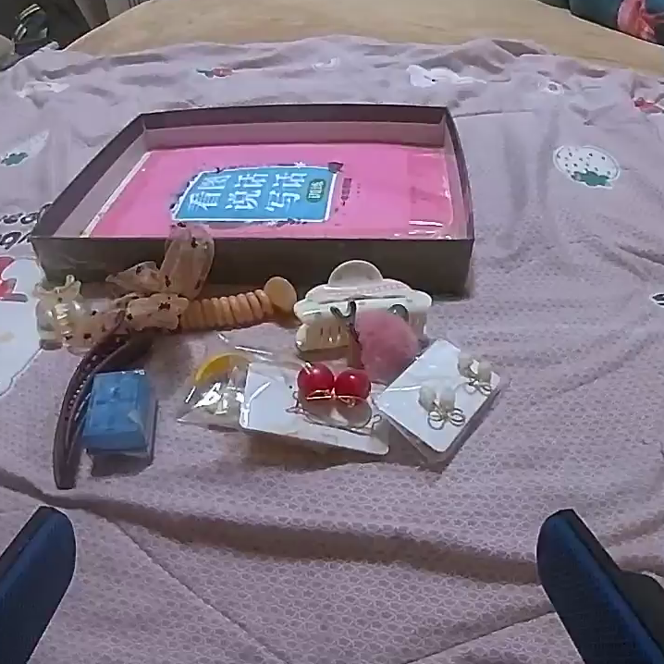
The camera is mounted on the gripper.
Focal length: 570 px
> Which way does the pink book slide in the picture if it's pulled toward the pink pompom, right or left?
right
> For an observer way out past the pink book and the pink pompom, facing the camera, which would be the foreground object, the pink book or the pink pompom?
the pink book
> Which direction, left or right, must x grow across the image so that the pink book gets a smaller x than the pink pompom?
right
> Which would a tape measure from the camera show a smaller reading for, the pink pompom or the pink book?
the pink pompom
